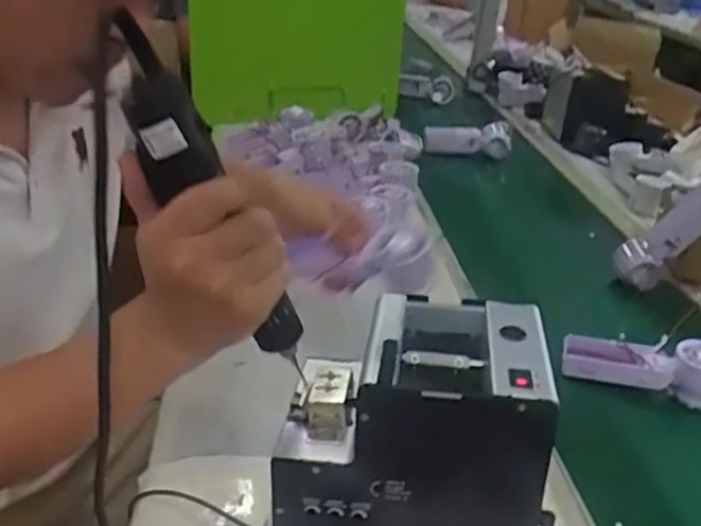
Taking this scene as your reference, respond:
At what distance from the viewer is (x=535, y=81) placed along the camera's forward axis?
162.7 centimetres

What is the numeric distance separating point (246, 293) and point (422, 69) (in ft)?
5.894

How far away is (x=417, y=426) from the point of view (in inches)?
17.71

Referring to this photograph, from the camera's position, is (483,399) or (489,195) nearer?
(483,399)

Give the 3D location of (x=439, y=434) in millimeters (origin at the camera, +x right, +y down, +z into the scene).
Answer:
(56, 108, 452)

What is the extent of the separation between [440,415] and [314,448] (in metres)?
0.093

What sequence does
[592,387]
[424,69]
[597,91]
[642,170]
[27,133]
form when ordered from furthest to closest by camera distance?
[424,69] > [597,91] > [642,170] > [592,387] > [27,133]

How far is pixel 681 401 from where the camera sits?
71.9cm

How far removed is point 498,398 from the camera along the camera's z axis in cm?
43.5

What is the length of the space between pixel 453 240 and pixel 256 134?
0.461 m

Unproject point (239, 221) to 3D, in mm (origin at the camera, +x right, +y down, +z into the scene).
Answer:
(-66, -25, 430)

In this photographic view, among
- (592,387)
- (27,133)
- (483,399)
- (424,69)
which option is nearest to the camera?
(483,399)

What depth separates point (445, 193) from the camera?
4.582ft

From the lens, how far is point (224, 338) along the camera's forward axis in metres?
0.458

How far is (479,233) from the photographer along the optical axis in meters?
1.461

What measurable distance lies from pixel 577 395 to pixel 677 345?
114 mm

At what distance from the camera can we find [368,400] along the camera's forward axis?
452 mm

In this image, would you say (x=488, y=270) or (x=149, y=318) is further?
(x=488, y=270)

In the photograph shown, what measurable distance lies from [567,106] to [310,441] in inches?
44.31

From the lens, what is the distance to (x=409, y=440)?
45.5 centimetres

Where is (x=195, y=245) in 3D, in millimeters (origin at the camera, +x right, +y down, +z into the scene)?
(-91, -10, 432)

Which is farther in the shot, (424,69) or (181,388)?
(424,69)

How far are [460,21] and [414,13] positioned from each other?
1.175 feet
